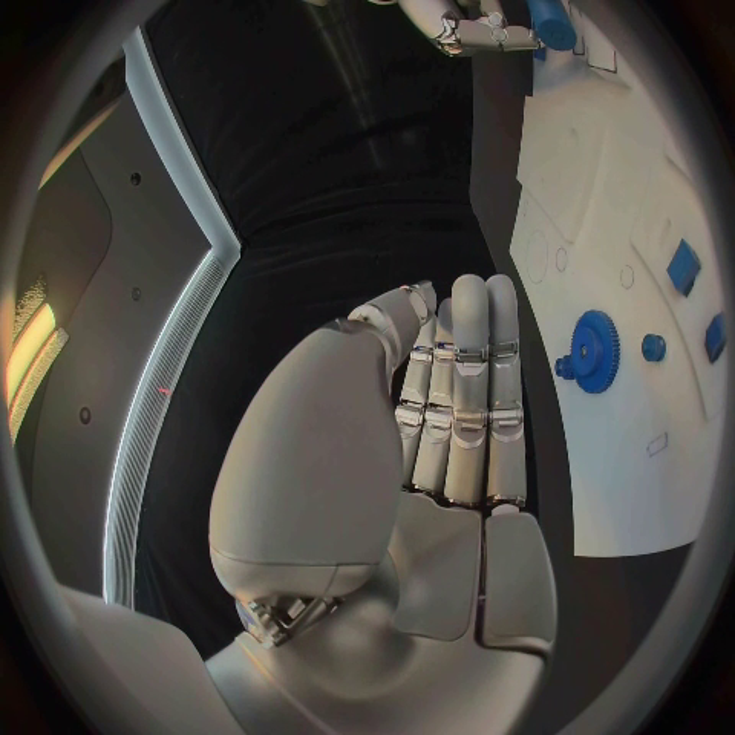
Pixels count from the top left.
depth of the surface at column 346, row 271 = 85.5 cm
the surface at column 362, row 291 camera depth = 78.4 cm
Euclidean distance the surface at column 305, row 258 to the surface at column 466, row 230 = 78.8 cm
